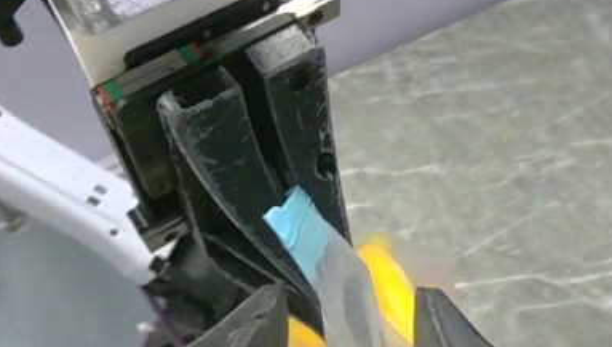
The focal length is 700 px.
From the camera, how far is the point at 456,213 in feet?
2.128

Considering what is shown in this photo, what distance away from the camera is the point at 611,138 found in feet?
2.089

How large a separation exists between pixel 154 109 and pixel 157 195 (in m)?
0.041

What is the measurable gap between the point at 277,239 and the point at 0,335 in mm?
640

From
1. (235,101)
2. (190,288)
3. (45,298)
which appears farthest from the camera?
(45,298)

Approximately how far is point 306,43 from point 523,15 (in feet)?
2.073

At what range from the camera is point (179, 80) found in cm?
19.8

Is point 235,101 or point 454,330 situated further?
point 235,101

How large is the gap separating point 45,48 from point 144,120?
0.601 metres

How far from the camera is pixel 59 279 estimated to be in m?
0.780

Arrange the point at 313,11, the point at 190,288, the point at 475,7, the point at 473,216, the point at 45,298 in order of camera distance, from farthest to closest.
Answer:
1. the point at 475,7
2. the point at 45,298
3. the point at 473,216
4. the point at 190,288
5. the point at 313,11

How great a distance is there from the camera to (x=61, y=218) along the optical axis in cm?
51.9

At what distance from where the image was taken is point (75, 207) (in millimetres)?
517

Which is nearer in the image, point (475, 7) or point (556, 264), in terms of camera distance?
point (556, 264)

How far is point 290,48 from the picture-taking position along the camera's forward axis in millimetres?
205

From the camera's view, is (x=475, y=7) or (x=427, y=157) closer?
(x=427, y=157)

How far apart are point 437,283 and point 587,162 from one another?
0.184 meters

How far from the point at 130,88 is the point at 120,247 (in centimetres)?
35.2

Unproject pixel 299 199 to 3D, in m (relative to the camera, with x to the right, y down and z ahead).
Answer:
(-0.001, 0.009, 0.226)

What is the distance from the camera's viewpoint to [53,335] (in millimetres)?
736

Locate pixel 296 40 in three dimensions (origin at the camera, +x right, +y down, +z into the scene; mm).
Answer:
(-2, -38, 207)

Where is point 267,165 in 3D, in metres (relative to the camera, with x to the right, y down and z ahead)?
(-0.011, -0.002, 0.221)

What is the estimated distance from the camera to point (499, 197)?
643 mm
